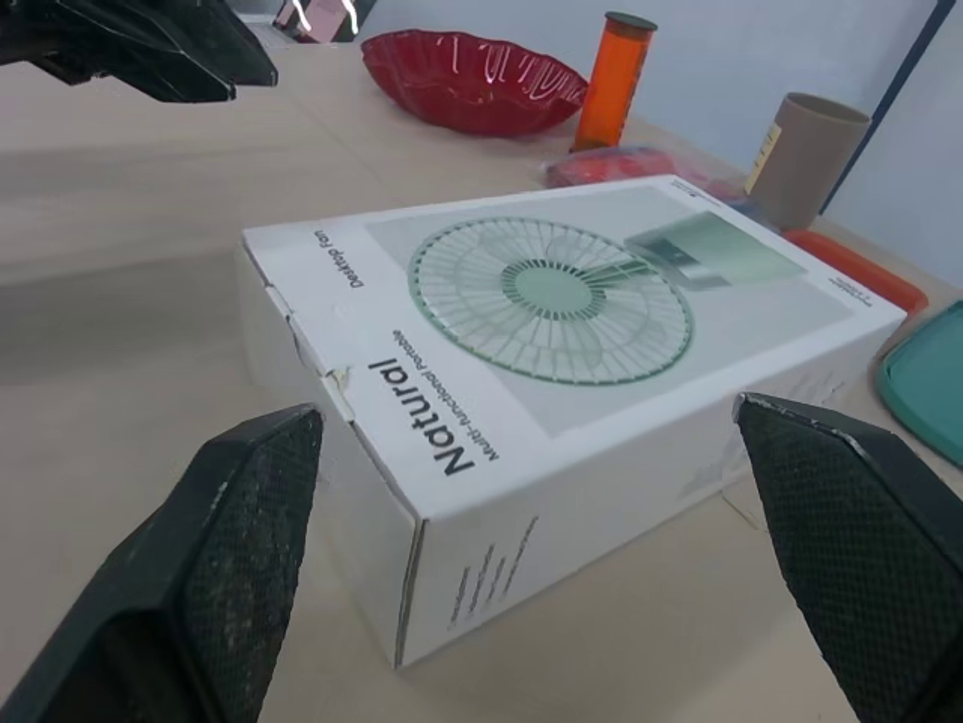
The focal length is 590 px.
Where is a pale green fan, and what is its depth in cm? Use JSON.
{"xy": [546, 300], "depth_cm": 22.5}
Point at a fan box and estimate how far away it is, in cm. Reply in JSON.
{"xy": [522, 365], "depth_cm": 19.1}
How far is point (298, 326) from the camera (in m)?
0.194
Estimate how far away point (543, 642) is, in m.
0.216
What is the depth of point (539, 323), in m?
0.212
